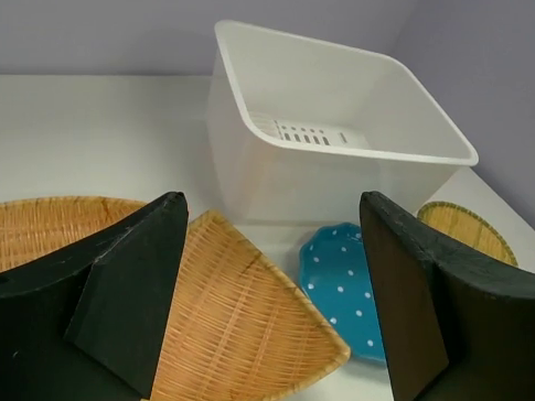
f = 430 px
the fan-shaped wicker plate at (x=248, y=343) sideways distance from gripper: left 0.034m
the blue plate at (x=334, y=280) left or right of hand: right
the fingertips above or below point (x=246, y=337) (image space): above
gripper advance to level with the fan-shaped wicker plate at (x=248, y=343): 0.042m
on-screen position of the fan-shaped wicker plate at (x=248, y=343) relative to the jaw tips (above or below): below
